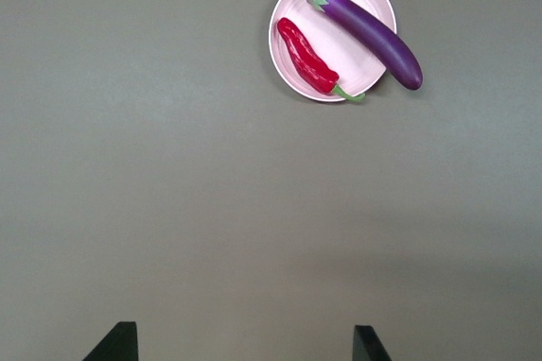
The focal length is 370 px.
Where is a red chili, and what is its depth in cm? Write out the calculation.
Location: (308, 58)
Endpoints: (277, 30), (345, 98)
Size in pixels = √((345 − 277)² + (98 − 30)²) = 96 px
Actual size ≈ 15.3 cm
Distance = focal length × actual size / size in pixels = 370 × 15.3 / 96 = 59.0 cm
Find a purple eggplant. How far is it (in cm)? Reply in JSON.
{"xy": [370, 29], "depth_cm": 55.2}
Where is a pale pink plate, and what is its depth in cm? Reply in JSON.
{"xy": [341, 48], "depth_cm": 59.5}
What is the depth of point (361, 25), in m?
0.55
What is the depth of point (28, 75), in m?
0.62
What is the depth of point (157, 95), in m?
0.62
